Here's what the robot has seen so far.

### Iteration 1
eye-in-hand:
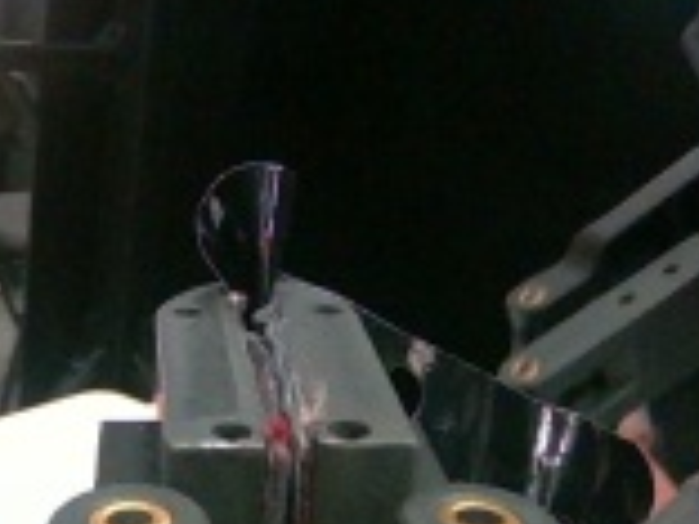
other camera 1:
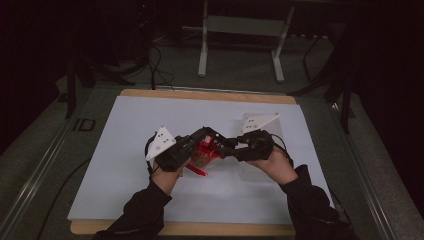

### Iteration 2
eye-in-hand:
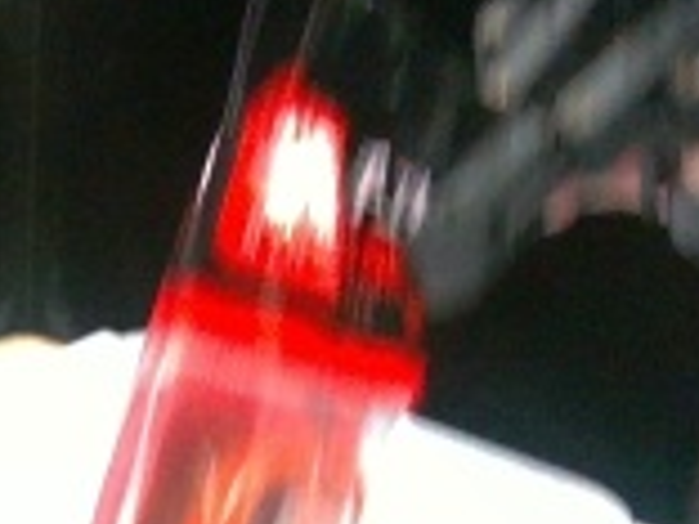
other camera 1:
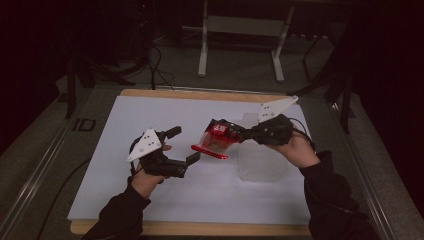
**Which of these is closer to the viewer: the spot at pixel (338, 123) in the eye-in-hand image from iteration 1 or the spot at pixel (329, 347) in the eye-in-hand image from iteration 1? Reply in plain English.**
The spot at pixel (329, 347) in the eye-in-hand image from iteration 1 is closer to the camera.

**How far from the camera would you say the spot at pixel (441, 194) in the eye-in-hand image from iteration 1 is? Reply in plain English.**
1.24 m, roughly.

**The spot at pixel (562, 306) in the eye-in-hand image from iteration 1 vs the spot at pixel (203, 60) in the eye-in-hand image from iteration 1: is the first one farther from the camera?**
No.

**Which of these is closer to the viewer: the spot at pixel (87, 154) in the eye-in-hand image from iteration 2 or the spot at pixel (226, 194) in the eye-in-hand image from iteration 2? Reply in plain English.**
I'd say the spot at pixel (226, 194) in the eye-in-hand image from iteration 2.

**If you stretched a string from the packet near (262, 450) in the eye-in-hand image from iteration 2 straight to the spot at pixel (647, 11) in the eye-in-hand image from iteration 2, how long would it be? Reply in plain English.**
Around 0.16 m, point to point.

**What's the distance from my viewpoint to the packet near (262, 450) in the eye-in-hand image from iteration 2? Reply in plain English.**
Roughly 0.17 m from the viewpoint.

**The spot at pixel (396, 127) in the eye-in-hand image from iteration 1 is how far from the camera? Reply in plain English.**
The depth is 1.28 m.

